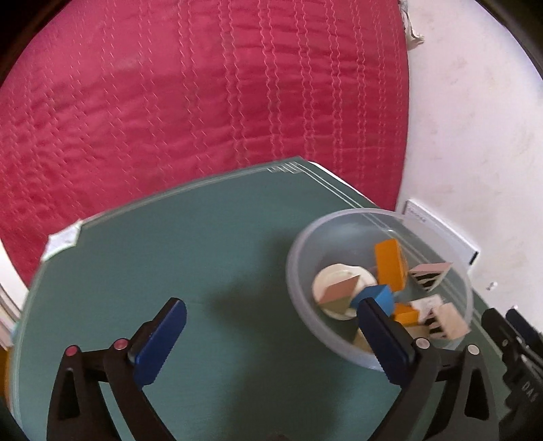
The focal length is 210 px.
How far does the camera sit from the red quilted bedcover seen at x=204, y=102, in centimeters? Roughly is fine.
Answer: approx. 40 cm
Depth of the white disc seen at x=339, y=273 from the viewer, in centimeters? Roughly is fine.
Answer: approx. 21 cm
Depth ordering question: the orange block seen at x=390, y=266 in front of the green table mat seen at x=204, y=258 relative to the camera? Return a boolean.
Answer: true
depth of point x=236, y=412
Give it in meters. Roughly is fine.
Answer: approx. 0.13 m
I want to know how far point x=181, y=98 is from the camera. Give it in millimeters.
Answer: approx. 372 mm
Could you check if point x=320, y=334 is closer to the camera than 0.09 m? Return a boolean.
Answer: false
